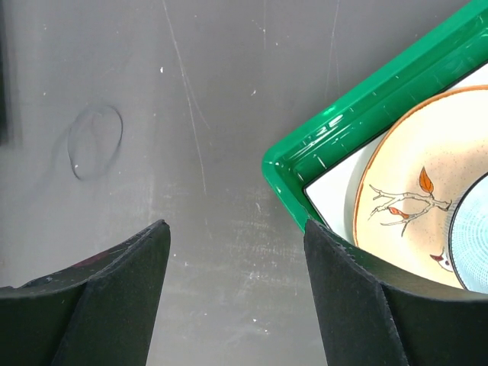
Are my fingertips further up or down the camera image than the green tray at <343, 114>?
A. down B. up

A. down

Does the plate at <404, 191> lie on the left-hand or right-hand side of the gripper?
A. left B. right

B. right

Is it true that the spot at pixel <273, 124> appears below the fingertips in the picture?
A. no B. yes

A. no

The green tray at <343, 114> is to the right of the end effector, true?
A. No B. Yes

B. Yes

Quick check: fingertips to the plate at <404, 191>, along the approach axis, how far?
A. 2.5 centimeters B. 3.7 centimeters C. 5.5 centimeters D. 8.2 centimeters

D. 8.2 centimeters

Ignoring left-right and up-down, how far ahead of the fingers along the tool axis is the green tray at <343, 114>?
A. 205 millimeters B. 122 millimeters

B. 122 millimeters

